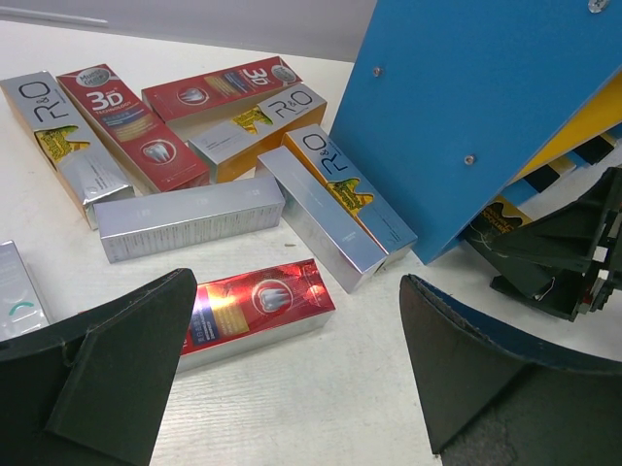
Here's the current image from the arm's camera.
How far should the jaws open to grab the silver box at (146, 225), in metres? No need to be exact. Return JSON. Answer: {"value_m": 0.05}
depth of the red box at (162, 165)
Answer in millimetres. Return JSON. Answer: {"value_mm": 372}
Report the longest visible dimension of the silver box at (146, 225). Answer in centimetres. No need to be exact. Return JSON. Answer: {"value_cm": 16}
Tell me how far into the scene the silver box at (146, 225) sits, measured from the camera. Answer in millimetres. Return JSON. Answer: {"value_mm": 328}
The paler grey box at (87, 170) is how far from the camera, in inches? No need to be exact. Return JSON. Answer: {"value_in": 14}
